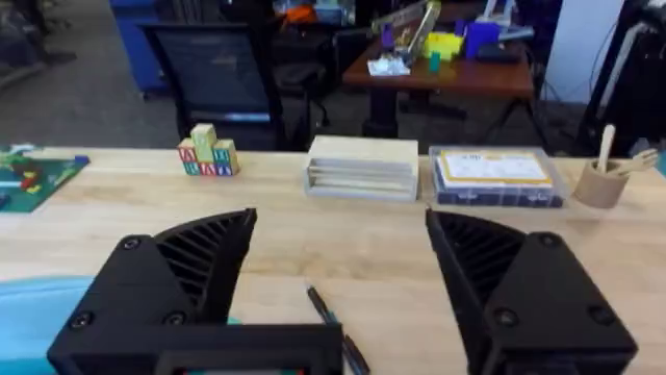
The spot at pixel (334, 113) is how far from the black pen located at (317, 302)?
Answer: 2.55 m.
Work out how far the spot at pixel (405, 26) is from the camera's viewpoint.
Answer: 1.50 m.
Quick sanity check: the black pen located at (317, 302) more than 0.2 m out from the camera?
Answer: Yes.
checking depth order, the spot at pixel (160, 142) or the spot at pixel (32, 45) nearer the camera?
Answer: The spot at pixel (160, 142).
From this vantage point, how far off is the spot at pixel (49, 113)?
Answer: 3.20 m.
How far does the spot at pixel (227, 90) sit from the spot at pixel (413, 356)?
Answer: 1.35 m.
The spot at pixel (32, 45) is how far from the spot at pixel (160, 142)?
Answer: 2.86 m.
